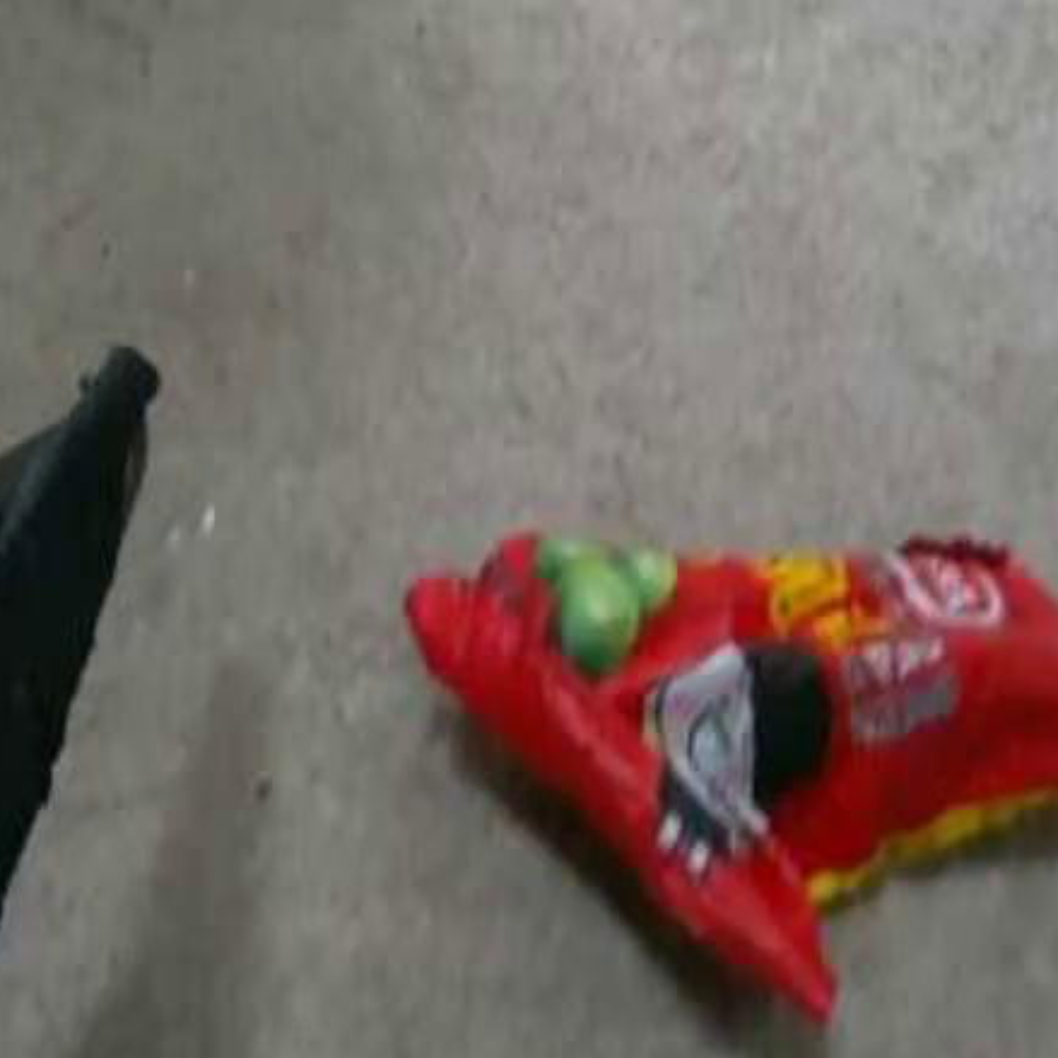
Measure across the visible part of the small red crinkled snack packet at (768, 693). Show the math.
Physical size ≈ 4.6 cm
Edges: (614, 848), (921, 541)
Size in pixels = √((921 - 614)² + (848 - 541)²) = 434 px
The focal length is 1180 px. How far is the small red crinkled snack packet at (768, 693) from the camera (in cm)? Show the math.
Distance from the camera = focal length · physical size / size in pixels = 1180 · 4.6 / 434 = 12.5 cm
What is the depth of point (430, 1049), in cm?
11.4
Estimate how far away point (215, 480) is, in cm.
15.2
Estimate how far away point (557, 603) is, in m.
0.12
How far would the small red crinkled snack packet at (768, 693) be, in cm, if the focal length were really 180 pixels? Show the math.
Distance from the camera = focal length · physical size / size in pixels = 180 · 4.6 / 434 = 1.9 cm
